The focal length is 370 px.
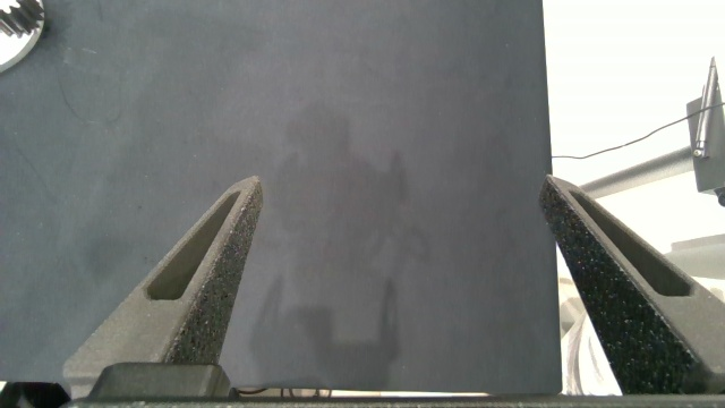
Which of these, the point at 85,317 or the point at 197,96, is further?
the point at 197,96

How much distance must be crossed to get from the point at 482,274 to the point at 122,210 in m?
0.337

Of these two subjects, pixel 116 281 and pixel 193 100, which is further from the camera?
pixel 193 100

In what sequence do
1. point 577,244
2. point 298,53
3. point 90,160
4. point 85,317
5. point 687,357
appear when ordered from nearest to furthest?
point 687,357 < point 577,244 < point 85,317 < point 90,160 < point 298,53

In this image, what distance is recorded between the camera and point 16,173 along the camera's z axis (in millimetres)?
304

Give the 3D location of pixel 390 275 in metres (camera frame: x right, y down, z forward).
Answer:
(0.022, 0.068, 0.351)

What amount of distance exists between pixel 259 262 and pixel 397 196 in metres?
0.145

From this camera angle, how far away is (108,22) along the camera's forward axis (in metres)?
0.348

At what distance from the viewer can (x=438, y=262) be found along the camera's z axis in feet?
1.194

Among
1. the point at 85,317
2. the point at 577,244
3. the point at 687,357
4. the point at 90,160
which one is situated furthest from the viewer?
the point at 90,160

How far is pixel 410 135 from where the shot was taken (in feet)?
1.271

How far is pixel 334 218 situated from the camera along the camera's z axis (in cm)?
35.2

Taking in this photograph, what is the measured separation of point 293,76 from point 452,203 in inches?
8.19

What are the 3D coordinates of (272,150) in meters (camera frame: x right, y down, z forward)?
(-0.091, -0.052, 0.353)

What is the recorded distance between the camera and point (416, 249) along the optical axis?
0.362m

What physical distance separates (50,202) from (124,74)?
0.428 feet

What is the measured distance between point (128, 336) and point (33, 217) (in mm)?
326

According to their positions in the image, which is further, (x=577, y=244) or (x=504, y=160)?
(x=504, y=160)

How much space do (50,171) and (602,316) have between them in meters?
0.398

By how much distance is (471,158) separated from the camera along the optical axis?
39.7 centimetres

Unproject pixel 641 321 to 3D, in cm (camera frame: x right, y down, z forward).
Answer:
(5.7, 2.4, 7.6)

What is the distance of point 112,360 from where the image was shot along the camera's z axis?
0.064 metres

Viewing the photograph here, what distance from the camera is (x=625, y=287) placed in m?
0.082
